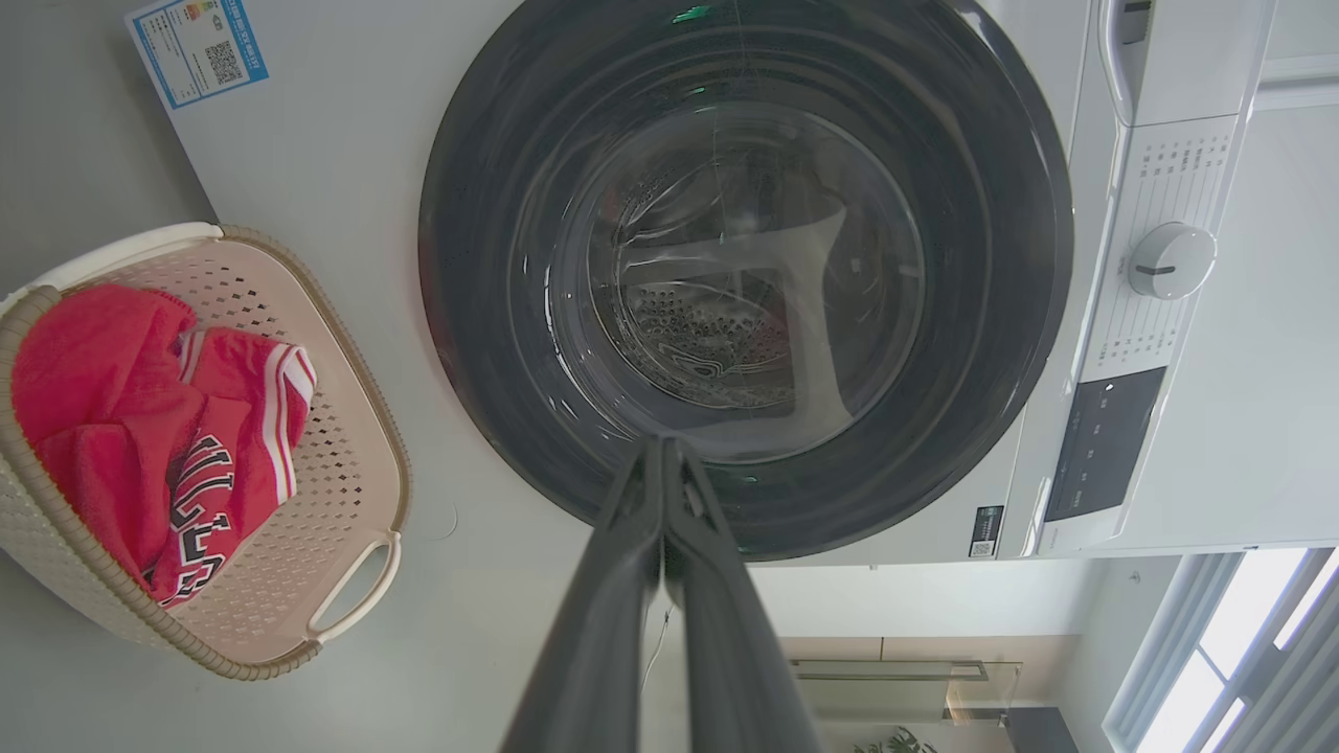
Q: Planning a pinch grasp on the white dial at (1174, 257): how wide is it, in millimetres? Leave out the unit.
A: 55
